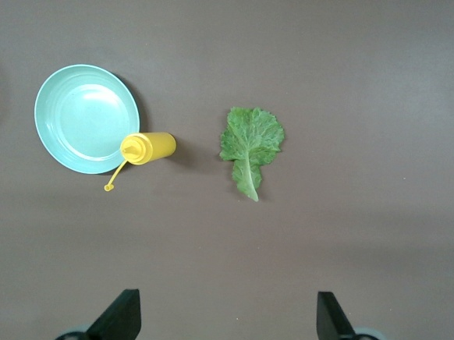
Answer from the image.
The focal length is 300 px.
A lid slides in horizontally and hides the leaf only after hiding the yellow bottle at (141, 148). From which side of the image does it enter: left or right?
left

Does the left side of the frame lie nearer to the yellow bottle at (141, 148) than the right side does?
yes

